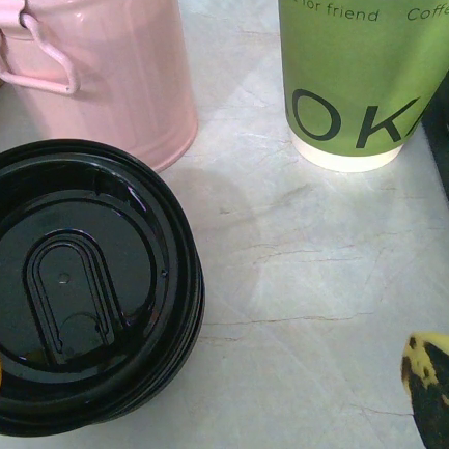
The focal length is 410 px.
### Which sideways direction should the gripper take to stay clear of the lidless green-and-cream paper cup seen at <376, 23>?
left

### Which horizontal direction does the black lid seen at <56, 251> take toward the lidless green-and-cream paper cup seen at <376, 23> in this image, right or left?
right

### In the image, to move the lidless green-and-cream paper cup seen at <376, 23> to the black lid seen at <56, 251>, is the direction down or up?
down

